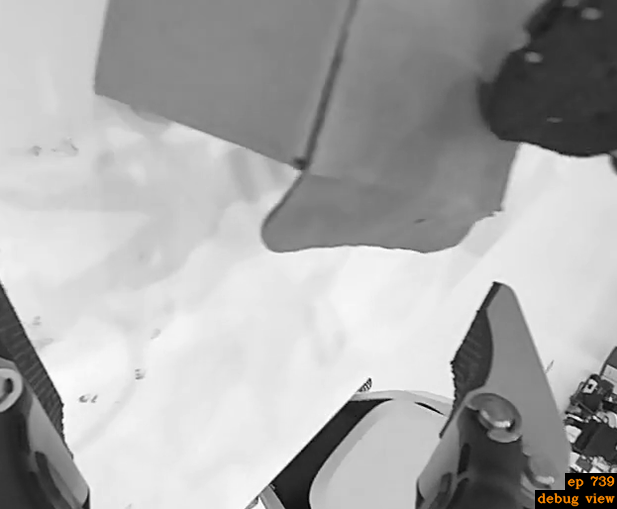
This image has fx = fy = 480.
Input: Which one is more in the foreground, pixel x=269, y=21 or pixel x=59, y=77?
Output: It's pixel x=269, y=21.
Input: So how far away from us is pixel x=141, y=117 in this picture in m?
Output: 0.136 meters from the camera.
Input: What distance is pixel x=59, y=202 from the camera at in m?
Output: I'd say 0.128 meters.
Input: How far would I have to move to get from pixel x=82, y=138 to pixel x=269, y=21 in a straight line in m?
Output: I'd say 0.071 meters.
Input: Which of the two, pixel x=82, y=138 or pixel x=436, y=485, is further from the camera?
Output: Pixel x=82, y=138.
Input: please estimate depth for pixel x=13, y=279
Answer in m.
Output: Maybe 0.126 meters.
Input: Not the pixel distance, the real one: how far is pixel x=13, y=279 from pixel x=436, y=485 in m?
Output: Around 0.120 meters, point to point.
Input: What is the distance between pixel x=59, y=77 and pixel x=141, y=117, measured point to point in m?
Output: About 0.026 meters, straight-line.
